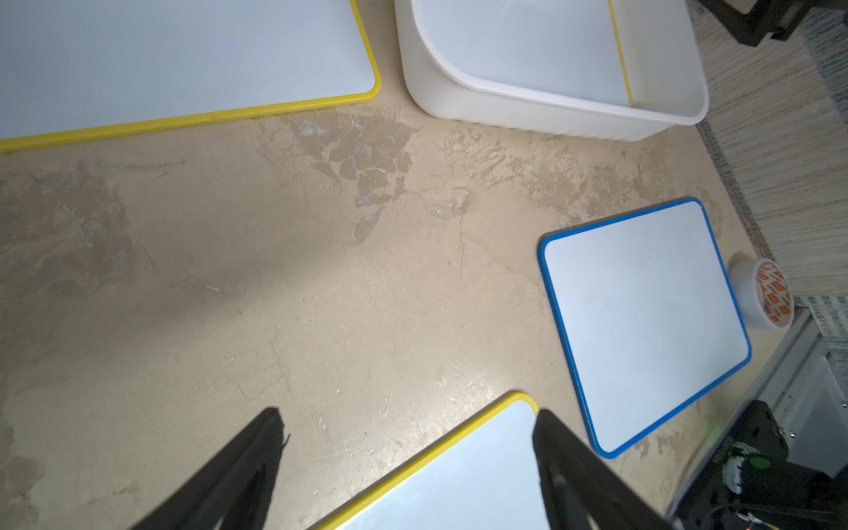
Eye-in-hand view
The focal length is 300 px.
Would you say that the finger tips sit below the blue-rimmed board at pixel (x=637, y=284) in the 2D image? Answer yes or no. Yes.
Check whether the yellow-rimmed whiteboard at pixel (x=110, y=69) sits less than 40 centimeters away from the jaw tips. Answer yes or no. yes
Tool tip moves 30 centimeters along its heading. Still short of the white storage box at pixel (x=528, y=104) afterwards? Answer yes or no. no
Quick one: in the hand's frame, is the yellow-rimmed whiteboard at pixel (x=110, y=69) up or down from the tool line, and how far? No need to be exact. It's 10 centimeters up in the gripper's frame.
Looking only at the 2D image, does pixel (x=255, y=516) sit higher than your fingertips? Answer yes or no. No.
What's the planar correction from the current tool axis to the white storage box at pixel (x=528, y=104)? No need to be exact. The alignment correction needed for the white storage box at pixel (x=528, y=104) in the gripper frame is 10 centimeters to the right and 8 centimeters up.
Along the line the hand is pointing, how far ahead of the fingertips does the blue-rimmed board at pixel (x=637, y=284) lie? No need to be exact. Still 23 centimeters.
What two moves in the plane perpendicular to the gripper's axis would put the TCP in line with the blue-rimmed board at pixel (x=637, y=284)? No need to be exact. It's 26 centimeters to the right and 9 centimeters down in the gripper's frame.
